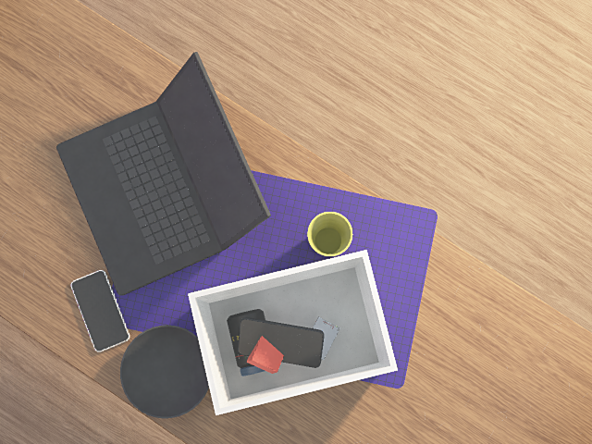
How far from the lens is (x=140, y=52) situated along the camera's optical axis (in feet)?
5.612

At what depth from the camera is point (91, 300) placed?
1639 mm

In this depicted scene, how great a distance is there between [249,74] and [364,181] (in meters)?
0.435

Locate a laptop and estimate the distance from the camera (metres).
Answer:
[164, 183], 1.663 metres

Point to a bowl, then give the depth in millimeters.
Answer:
[164,372], 1624 millimeters

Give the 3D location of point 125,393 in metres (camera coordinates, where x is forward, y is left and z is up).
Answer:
(1.587, 0.309, -0.310)

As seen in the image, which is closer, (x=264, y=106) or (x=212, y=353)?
(x=212, y=353)

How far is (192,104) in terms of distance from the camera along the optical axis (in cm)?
157.7

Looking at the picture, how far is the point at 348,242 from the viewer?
1.555m

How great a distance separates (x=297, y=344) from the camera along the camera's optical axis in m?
1.527

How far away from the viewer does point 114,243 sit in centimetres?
164.8

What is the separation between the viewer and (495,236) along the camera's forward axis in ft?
7.720

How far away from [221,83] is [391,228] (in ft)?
3.060

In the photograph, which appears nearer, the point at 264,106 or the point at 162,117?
the point at 162,117

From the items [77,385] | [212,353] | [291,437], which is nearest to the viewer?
[212,353]

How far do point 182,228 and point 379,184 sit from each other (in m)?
0.854

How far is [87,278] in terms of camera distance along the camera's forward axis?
164.4 centimetres

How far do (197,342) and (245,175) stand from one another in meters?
0.332

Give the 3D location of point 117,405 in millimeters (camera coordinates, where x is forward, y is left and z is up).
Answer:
(2301, 469, -481)
